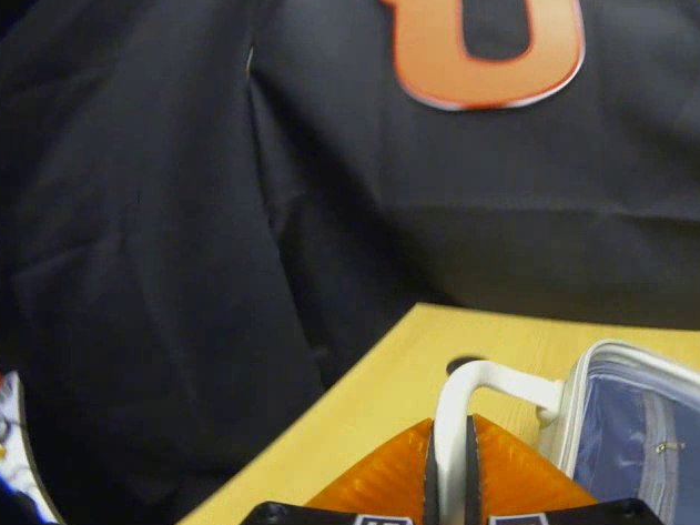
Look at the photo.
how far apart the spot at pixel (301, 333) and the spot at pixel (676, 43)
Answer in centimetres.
80.6
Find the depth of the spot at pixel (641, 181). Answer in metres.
0.324
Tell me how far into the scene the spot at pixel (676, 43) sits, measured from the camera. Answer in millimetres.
224
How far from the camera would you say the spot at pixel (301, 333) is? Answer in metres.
0.650
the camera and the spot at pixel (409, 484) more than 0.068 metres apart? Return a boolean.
true
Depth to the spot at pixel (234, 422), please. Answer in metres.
0.606
